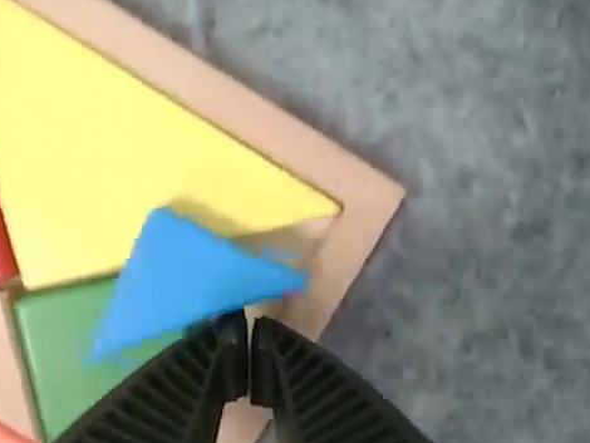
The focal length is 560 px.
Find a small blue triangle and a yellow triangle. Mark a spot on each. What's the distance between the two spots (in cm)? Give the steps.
Small blue triangle: at (188, 276), depth ≈ 11.5 cm
Yellow triangle: at (93, 149), depth ≈ 11.5 cm
Offset across the image ≈ 3.2 cm
Depth offset = 11.5 - 11.5 = 0.0 cm
Distance = √(offset across the image² + depth offset²) = √(3.2² + 0.0²) = 3.2 cm
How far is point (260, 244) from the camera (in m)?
0.12
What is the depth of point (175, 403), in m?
0.10
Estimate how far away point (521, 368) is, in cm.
13.5
